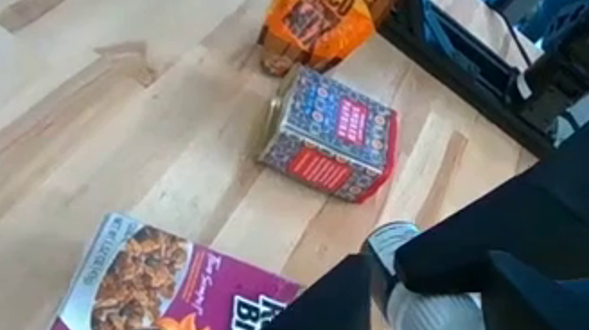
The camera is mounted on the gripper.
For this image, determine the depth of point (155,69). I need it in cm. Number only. 40.3
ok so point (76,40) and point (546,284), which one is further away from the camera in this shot point (76,40)
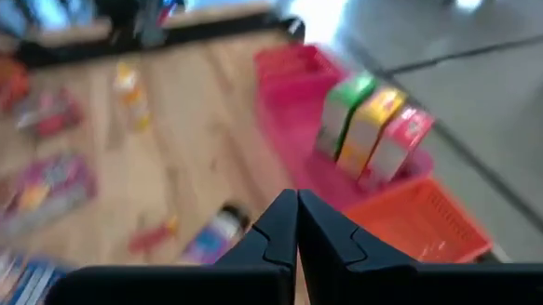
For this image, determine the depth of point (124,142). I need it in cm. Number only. 51.1
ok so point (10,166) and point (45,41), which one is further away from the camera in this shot point (45,41)
